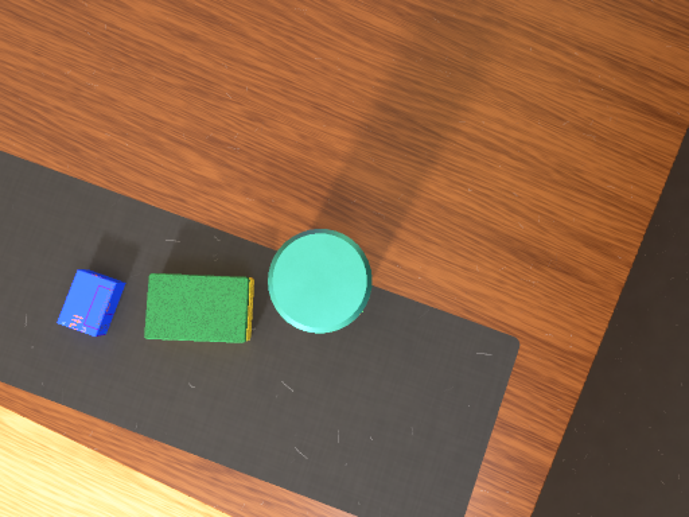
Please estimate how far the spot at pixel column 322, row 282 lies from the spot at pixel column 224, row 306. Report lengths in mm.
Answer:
128
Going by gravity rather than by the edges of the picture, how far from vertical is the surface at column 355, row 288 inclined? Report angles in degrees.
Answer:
90
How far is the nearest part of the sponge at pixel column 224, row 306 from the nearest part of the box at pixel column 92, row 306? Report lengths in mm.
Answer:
33
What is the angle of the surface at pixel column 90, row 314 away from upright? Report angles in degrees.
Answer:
90
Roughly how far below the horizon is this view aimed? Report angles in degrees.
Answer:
86
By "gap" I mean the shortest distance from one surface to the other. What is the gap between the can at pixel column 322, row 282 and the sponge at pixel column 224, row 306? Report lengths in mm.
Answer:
33
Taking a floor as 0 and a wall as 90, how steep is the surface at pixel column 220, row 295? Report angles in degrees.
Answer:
0
